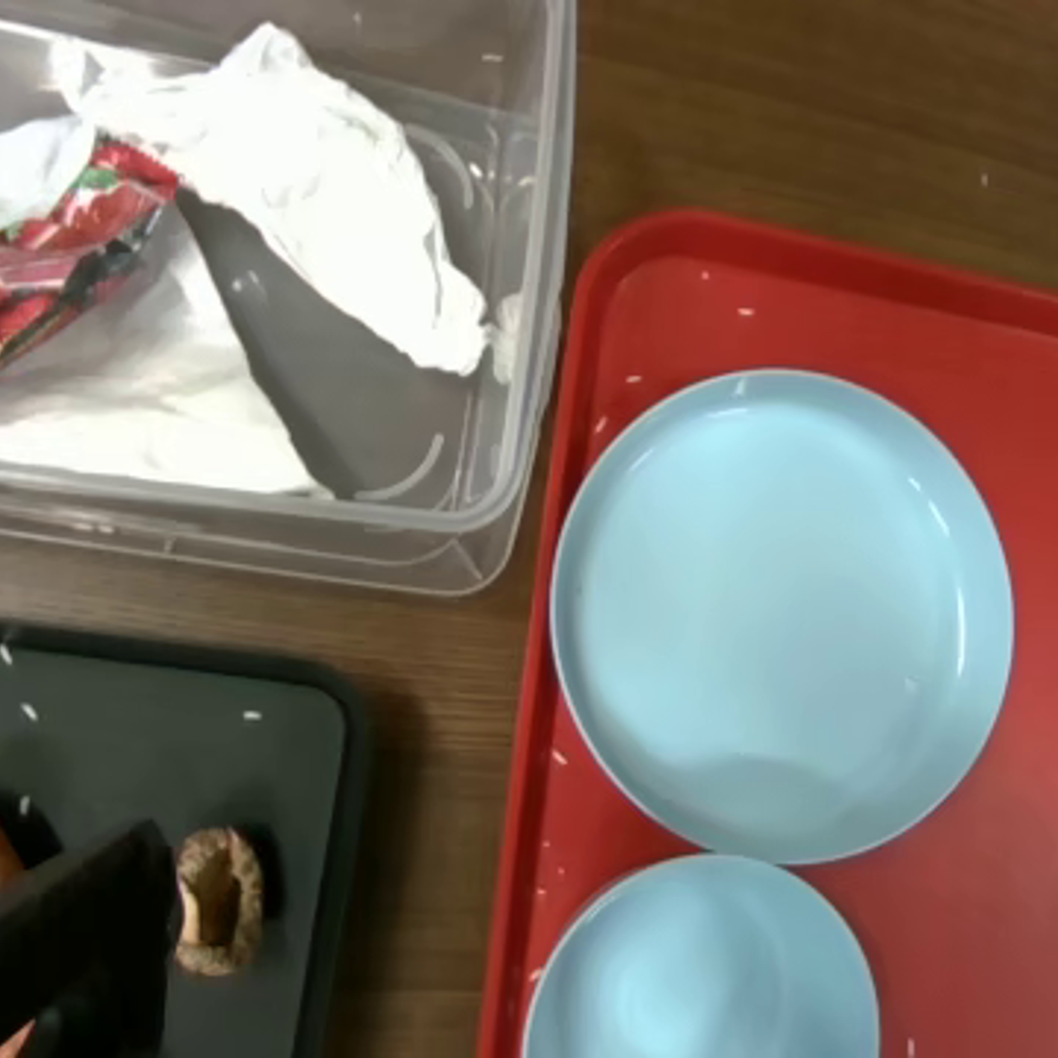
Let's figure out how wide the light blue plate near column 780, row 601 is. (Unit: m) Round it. Roughly 0.18 m
